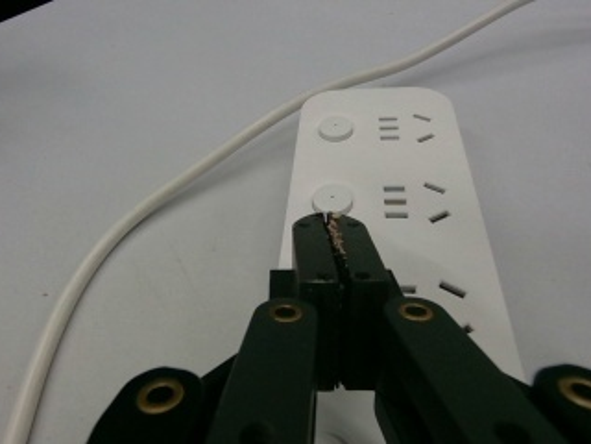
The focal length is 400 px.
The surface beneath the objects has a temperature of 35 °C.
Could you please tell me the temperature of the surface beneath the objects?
The surface beneath the objects is at 35 °C.
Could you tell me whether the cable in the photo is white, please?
Yes, it is white.
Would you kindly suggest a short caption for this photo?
Black gripper over a power strip
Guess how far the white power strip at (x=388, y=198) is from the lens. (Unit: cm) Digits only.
14.2
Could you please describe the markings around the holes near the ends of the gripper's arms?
The holes are ringed with a brassy, gold-coloured metal.
